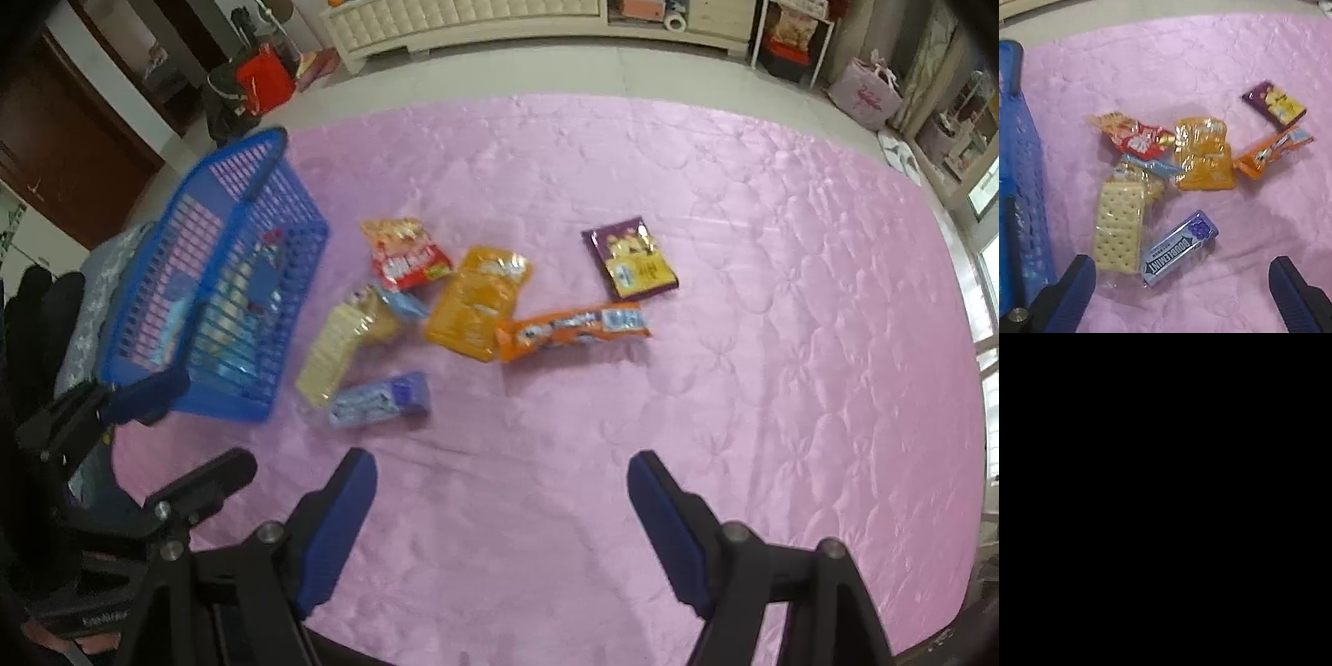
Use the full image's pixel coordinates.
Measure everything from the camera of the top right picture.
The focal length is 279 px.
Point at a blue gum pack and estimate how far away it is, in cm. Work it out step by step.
Location: (1180, 248)
Endpoints: (1141, 272), (1211, 221)
Size in the image = sqrt((1211 - 1141)**2 + (272 - 221)**2) = 87 px
Real size ~ 7.4 cm
Distance from the camera = focal length * real size / size in the image = 279 * 7.4 / 87 = 23.7 cm
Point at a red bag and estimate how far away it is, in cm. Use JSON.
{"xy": [1138, 138], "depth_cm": 27.4}
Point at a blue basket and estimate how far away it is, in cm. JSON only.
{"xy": [1018, 133], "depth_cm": 15.8}
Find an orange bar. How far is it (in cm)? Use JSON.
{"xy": [1274, 149], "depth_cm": 27.6}
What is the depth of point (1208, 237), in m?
0.235
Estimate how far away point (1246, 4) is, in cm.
124.5
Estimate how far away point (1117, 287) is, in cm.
22.6
